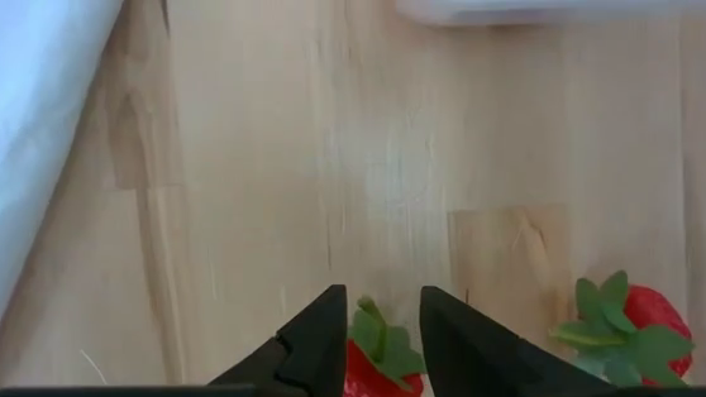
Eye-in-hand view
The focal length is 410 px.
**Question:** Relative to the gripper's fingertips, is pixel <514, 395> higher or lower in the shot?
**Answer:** lower

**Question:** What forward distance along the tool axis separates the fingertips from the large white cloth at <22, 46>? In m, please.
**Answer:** approx. 0.03 m

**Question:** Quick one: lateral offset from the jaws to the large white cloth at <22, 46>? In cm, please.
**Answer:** left: 10 cm

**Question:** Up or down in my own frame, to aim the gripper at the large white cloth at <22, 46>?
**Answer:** up

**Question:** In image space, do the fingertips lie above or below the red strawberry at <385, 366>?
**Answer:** above

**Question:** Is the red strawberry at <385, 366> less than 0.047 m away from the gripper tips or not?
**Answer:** yes

